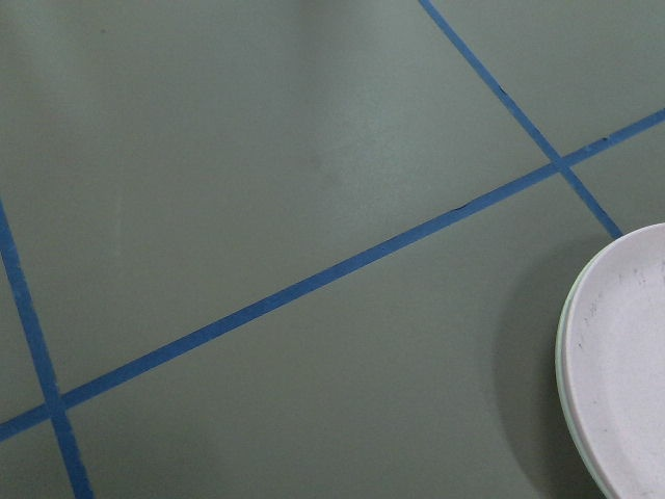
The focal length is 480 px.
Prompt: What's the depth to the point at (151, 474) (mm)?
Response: 285 mm

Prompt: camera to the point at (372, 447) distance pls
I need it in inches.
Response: 12 in

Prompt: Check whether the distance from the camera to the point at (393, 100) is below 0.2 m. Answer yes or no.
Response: no

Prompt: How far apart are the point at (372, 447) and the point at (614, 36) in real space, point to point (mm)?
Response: 432 mm

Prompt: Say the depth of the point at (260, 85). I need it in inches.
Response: 16 in

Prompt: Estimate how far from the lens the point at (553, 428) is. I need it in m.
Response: 0.31 m

